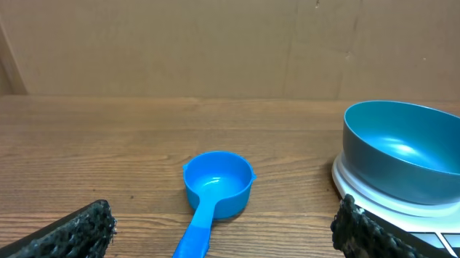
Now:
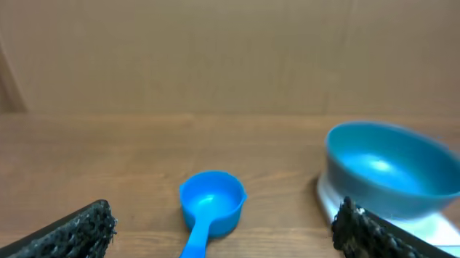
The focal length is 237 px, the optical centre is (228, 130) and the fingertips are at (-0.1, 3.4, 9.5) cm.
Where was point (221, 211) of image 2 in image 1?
[227, 192]
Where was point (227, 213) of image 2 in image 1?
[234, 195]
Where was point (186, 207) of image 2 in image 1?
[190, 189]
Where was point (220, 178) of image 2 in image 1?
[226, 159]
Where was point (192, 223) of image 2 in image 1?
[195, 205]
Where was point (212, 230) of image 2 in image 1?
[217, 214]
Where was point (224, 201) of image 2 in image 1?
[230, 183]
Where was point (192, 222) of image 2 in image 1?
[195, 205]
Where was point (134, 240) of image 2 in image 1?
[133, 222]
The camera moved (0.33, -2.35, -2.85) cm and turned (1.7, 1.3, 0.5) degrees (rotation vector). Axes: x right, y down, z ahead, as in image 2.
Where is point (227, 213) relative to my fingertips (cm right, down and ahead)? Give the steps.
Same point in image 1: (234, 195)
Lens distortion: small, but the point shifts too little to triangulate reliably
Depth ~ 29.0 cm
Right of the camera ~ -0.2 cm
Down from the camera ~ 10.3 cm
Offset = (right, down, depth) - fingertips = (-0.2, 10.3, 29.0) - (-0.1, 3.4, 9.5) = (-0.1, 6.9, 19.5) cm
Between the fingers? no
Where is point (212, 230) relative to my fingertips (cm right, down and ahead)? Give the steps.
Same point in image 1: (217, 214)
Lens distortion: small
Without the rotation = (217, 214) rotated by (-1.7, -1.3, -0.5) degrees = (212, 222)
Parallax in y = 222 - 230 = -8 px, too small to triangulate
Depth ~ 29.7 cm
Right of the camera ~ -2.1 cm
Down from the camera ~ 12.7 cm
Offset = (right, down, depth) - fingertips = (-2.1, 12.7, 29.7) - (-0.1, 3.4, 9.5) = (-2.0, 9.3, 20.2) cm
Between the fingers? no
